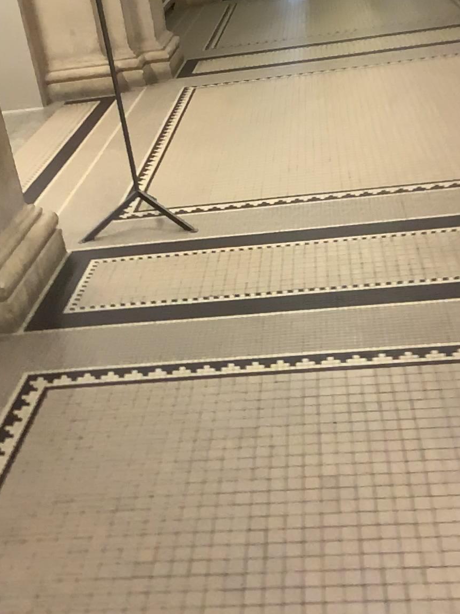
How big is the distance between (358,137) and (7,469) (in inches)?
110

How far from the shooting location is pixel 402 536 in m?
1.96

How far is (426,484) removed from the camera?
2.10m

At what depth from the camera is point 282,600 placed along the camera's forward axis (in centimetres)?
186

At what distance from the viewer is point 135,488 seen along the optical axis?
7.42 feet

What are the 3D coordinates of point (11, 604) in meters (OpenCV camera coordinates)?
(-0.49, 0.67, 1.97)

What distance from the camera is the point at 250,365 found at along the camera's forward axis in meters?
2.72

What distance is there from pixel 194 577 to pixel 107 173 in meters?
3.07

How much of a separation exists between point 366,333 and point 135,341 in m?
0.80

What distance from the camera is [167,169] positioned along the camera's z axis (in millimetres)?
4486

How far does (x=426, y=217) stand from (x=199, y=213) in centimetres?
105

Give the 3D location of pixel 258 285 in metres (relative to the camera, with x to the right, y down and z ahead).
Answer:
(0.11, -0.08, 3.18)

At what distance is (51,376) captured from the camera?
2.83 m

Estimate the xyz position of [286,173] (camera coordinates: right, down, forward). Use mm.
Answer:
(284, -666, 4197)

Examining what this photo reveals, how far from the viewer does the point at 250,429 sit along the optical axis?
2.42m

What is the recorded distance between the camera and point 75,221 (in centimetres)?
405
